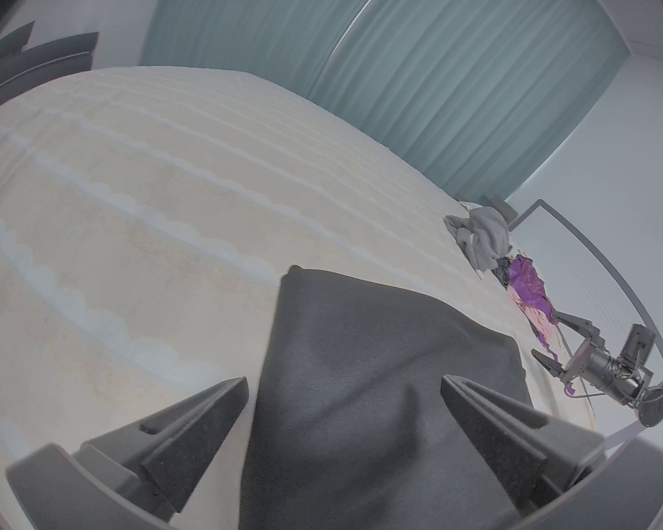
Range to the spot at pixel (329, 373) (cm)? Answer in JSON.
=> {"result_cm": 10}
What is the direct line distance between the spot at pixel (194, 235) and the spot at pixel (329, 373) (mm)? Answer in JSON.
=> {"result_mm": 122}
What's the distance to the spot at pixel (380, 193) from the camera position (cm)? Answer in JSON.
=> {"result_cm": 38}
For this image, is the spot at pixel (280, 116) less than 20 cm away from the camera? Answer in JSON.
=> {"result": false}
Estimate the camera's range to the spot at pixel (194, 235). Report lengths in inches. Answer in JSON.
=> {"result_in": 5}
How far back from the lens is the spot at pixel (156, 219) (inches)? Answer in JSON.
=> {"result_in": 5}
